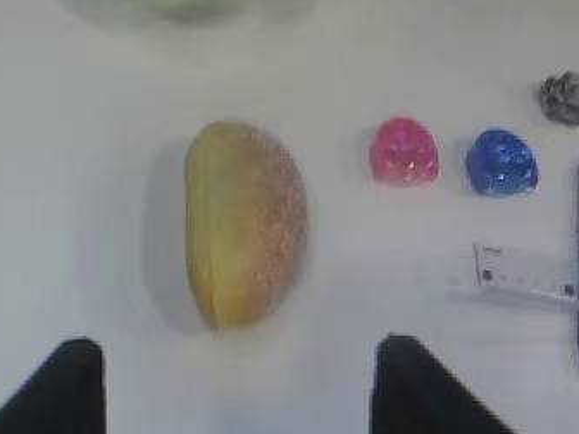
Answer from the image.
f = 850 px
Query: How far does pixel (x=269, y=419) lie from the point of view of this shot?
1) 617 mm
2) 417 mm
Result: 2)
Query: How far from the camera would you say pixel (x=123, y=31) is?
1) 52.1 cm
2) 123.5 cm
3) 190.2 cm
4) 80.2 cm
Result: 1)
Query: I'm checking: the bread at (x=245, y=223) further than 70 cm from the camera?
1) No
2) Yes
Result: 1)
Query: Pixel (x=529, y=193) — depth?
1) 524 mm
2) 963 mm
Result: 1)
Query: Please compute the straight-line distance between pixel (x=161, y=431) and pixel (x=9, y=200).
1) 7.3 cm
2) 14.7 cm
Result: 2)
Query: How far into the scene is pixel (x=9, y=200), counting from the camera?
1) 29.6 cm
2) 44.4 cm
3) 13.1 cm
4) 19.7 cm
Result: 2)
